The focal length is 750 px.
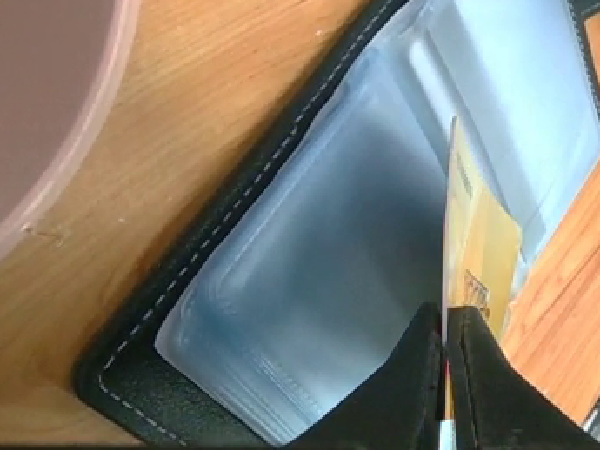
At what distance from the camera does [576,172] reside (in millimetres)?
220

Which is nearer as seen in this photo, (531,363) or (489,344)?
(489,344)

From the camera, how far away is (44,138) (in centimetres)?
7.3

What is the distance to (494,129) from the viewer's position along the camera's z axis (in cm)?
18.1

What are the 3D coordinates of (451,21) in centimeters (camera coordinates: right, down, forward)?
(3.3, -4.5, 16.3)

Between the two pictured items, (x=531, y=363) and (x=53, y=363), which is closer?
(x=53, y=363)

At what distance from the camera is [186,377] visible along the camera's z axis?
0.133 m

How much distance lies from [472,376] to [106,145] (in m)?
0.066

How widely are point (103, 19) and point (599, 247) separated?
22.9 centimetres

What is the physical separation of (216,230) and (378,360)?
5.2 centimetres

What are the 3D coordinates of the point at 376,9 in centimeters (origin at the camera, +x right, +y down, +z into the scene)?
(1.6, -4.4, 15.5)

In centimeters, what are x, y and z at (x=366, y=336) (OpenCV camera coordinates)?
(1.5, 2.4, 16.2)

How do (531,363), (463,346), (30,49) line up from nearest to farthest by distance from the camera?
(30,49) < (463,346) < (531,363)

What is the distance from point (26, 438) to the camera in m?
0.124

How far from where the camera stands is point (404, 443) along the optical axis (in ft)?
0.258

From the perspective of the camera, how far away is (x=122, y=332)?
0.126 metres

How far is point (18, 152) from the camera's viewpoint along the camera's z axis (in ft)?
0.241

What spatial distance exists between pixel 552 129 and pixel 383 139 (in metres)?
0.070

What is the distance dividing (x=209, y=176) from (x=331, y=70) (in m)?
0.032

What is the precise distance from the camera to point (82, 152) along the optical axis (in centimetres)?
7.3

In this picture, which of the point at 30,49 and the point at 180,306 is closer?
the point at 30,49

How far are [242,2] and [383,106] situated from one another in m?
0.036

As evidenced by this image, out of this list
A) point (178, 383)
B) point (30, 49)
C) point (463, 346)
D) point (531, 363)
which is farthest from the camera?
point (531, 363)
